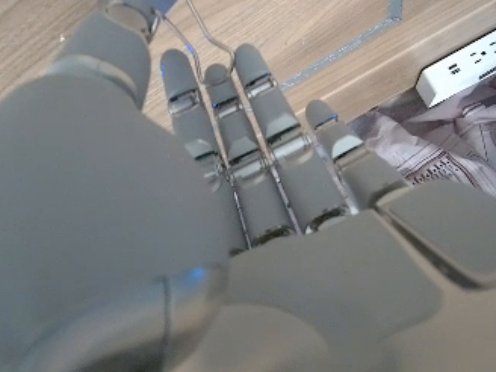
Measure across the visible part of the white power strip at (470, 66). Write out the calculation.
True size ~ 6.0 cm
Edge pixels: (460, 48), (478, 81)
Size in the image = sqrt((478 - 460)**2 + (81 - 48)**2) = 38 px
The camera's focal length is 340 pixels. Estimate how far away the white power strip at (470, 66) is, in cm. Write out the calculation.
Distance = focal length * true size / size in the image = 340 * 6.0 / 38 = 53.7 cm
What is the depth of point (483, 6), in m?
0.44
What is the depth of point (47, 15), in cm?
20.1
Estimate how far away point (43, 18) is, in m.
0.20
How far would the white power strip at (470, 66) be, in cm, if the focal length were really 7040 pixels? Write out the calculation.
Distance = focal length * true size / size in the image = 7040 * 6.0 / 38 = 1111.6 cm
